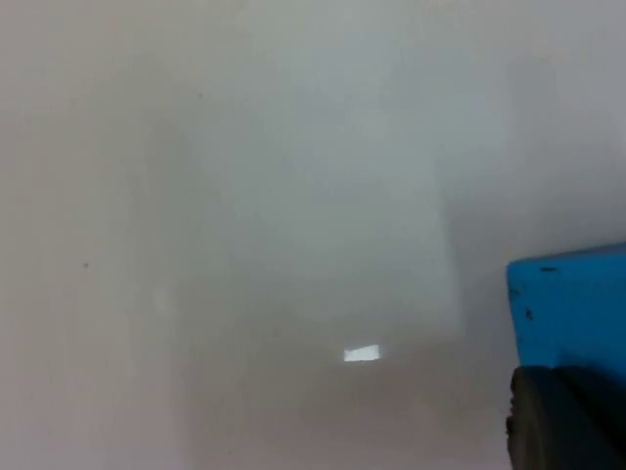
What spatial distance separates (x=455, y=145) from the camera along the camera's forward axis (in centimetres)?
14.8

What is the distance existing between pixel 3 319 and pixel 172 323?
0.03 metres

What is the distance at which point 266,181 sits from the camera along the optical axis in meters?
0.14

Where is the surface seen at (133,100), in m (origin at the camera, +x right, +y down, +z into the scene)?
(-0.040, -0.032, 0.133)

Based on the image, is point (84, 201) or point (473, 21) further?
point (473, 21)

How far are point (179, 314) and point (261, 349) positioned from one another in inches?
0.77

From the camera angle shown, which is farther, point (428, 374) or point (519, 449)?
point (428, 374)

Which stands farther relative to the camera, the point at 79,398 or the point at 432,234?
the point at 432,234

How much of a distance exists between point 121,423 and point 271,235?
0.166 feet

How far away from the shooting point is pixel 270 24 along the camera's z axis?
0.14 m

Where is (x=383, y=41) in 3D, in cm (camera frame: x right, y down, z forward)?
(1.6, -5.0, 14.7)

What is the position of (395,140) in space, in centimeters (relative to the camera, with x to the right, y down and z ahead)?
(1.9, -2.5, 14.5)

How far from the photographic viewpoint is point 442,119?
0.487ft

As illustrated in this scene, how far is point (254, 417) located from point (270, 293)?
0.03 m

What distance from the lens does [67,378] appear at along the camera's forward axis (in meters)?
0.12

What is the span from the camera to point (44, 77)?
0.425 ft

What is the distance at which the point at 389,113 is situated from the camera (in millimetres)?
146

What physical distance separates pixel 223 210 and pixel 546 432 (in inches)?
3.11

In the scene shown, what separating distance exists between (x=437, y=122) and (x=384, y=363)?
0.196 ft

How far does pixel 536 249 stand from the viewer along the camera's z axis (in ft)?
0.49

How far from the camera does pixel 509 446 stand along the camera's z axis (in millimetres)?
124
